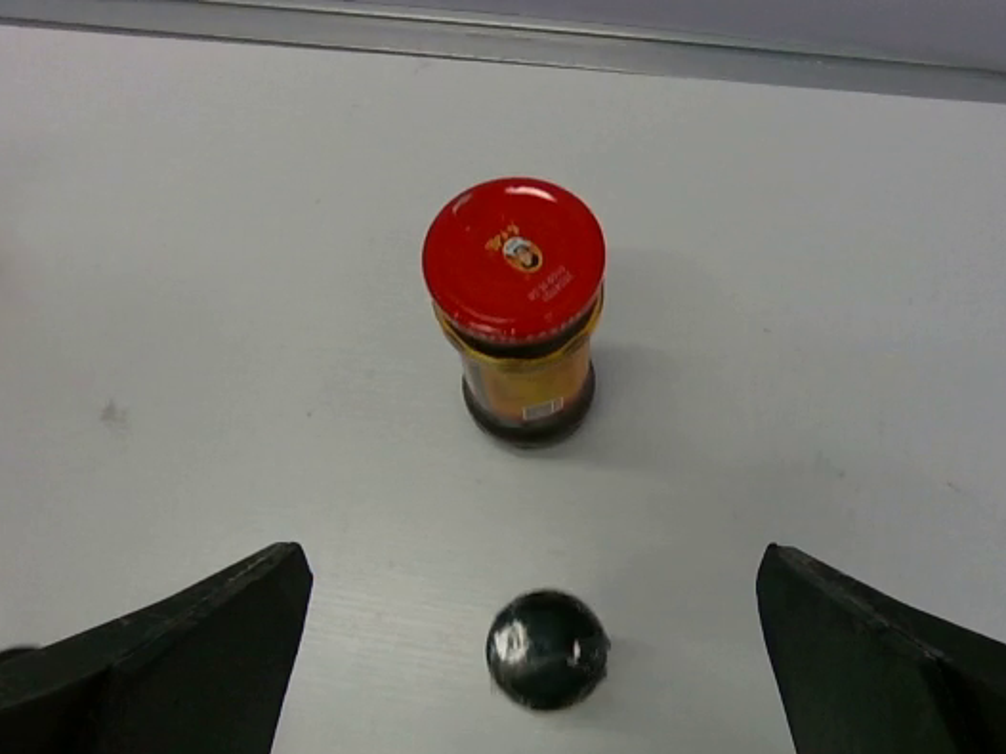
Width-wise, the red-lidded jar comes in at 62 mm.
